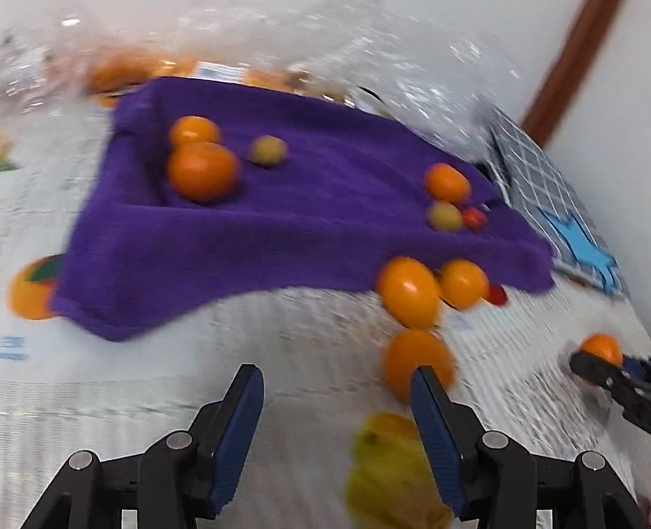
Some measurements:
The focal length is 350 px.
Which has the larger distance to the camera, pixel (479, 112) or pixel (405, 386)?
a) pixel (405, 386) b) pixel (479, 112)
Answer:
b) pixel (479, 112)
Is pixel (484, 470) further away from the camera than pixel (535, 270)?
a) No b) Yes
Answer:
a) No
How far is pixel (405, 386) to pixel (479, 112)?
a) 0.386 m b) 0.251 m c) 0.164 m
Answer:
a) 0.386 m
